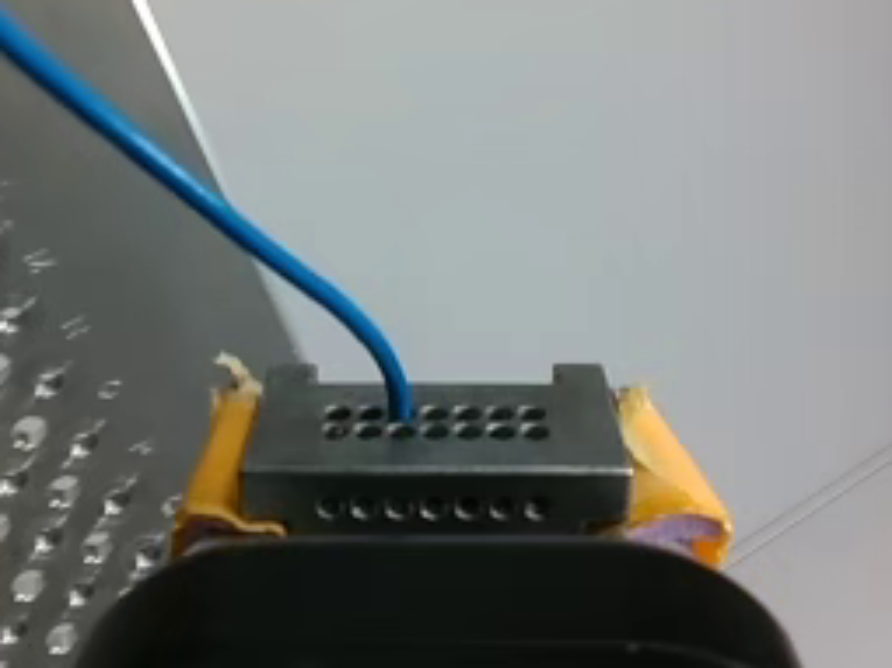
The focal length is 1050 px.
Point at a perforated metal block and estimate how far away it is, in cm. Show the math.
Location: (508, 459)
Opposite edges: (250, 449), (624, 449)
Size in pixels = 624 − 250 = 374 px
Actual size ≈ 4.0 cm
Depth = focal length × actual size / size in pixels = 1050 × 4.0 / 374 = 11.2 cm
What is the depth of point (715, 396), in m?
1.26
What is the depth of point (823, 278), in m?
1.28
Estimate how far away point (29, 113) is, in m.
0.26
